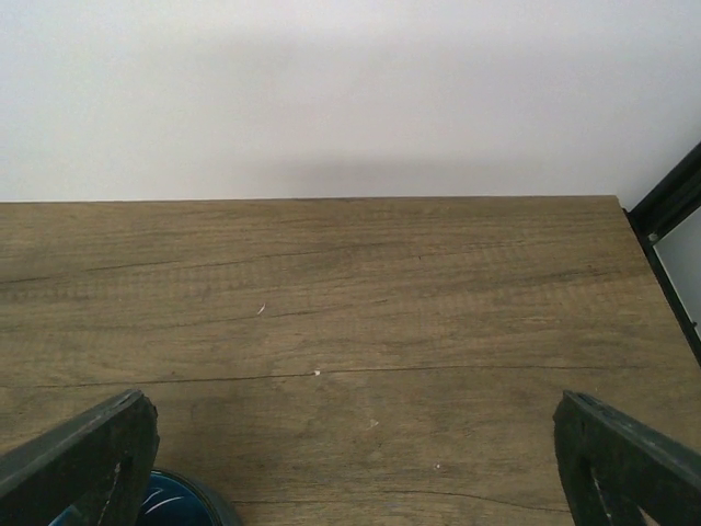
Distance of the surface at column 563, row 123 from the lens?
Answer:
It's roughly 35 centimeters from the lens.
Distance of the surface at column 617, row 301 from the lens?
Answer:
It's roughly 36 centimeters from the lens.
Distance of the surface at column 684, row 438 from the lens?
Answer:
It's roughly 30 centimeters from the lens.
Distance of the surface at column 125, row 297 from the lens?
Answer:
It's roughly 34 centimeters from the lens.
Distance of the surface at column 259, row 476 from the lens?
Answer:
It's roughly 28 centimeters from the lens.
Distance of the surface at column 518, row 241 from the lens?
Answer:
It's roughly 39 centimeters from the lens.
